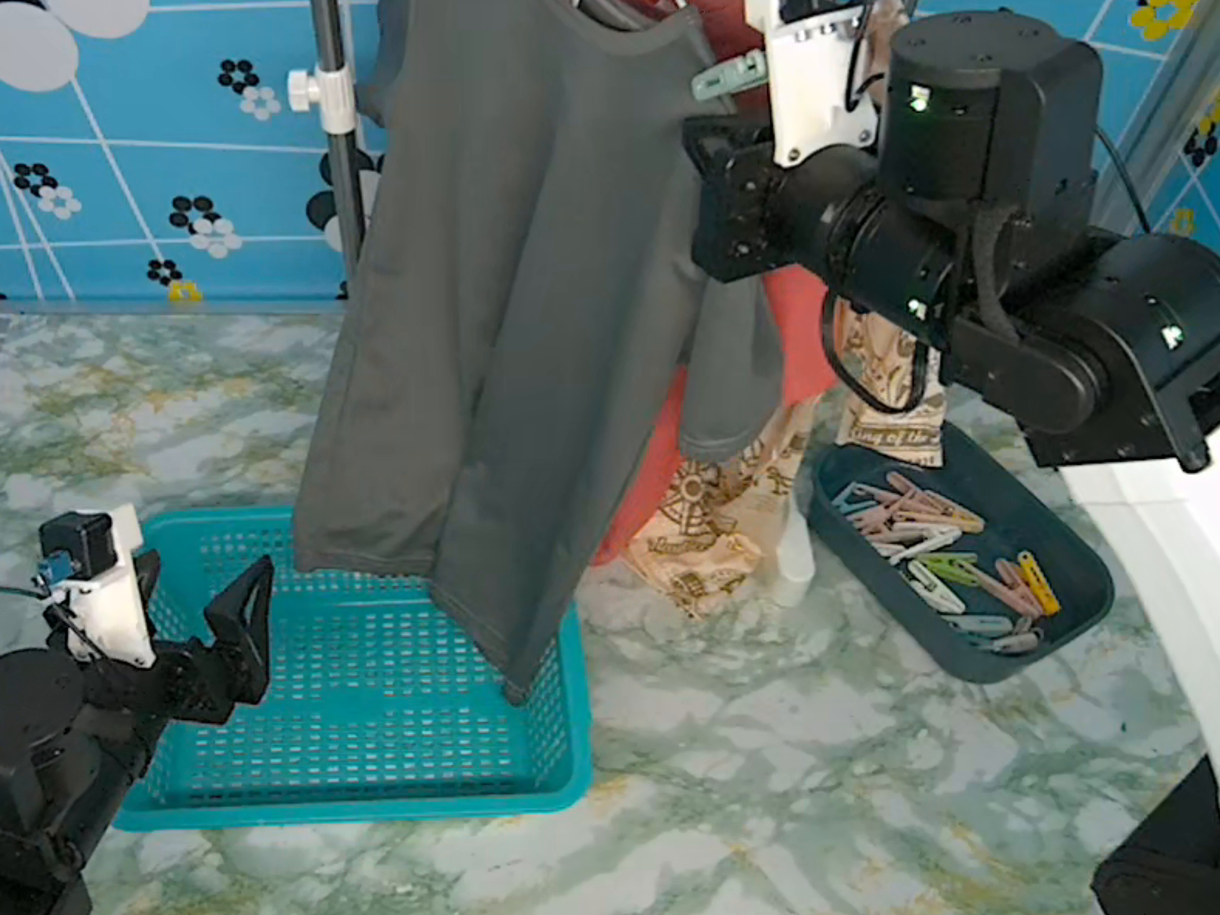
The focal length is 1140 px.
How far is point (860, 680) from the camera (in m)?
0.96
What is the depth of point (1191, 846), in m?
0.48
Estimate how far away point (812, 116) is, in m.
0.51
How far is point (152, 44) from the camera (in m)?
1.02
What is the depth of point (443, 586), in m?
0.96
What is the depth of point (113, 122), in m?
1.09
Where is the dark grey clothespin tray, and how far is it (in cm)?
(922, 543), 102.1 cm
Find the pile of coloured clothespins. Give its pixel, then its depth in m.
(909, 529), 1.029 m
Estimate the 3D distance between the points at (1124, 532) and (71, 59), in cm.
93.6
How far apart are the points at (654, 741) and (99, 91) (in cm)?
77.0
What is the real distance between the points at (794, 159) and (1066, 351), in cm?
15.7
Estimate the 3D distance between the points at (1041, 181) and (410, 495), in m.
0.61
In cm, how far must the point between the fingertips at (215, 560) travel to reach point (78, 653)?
10.6
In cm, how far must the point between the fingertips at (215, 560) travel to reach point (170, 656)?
10.8
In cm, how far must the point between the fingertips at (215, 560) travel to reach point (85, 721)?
20.4
